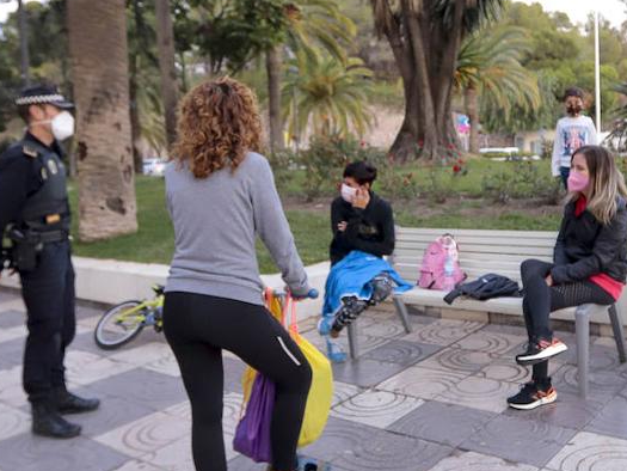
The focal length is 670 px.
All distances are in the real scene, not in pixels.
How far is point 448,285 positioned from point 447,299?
86 cm

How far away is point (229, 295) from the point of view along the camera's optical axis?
2.69 metres

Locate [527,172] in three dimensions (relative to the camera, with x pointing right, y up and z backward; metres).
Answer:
(3.11, 0.91, -9.37)

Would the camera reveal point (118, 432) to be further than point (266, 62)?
No

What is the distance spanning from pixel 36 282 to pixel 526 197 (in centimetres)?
674

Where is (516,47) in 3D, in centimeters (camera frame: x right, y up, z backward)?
(1031, 953, -3225)

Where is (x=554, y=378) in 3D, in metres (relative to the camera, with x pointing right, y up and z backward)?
(1.66, -0.97, -4.52)

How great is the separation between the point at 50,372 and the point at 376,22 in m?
13.6

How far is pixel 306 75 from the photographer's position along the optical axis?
101ft

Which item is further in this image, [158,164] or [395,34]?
[158,164]

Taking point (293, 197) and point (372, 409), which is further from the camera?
point (293, 197)

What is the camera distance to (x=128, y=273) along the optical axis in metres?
7.17

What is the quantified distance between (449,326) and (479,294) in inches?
41.0

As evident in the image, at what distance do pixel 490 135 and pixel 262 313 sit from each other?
5284cm

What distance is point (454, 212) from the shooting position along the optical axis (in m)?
9.19

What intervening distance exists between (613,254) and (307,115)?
29.8 meters

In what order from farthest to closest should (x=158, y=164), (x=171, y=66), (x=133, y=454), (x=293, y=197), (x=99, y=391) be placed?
(x=158, y=164) > (x=171, y=66) > (x=293, y=197) > (x=99, y=391) > (x=133, y=454)

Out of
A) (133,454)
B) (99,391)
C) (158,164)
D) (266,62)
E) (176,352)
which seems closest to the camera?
(176,352)

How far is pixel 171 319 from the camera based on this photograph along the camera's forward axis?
2769 mm

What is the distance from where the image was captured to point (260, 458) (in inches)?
121

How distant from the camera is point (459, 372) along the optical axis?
15.6ft

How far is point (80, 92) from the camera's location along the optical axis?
8.98 m

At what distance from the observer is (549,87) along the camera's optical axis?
1606 inches
